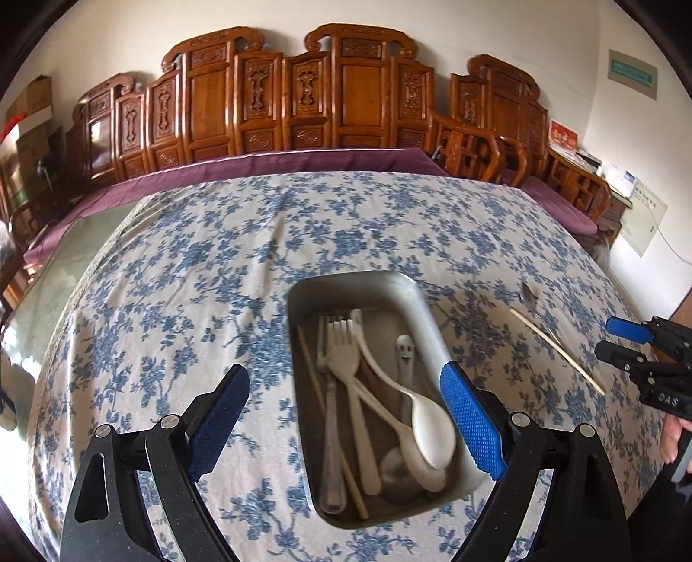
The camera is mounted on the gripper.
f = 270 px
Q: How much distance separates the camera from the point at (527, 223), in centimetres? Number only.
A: 48.2
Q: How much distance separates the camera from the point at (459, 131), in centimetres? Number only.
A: 79.8
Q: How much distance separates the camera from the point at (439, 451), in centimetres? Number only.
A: 15.9
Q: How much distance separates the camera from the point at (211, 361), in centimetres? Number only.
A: 23.5
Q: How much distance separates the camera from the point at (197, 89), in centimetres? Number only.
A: 80.1
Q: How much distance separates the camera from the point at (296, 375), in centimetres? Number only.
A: 23.1
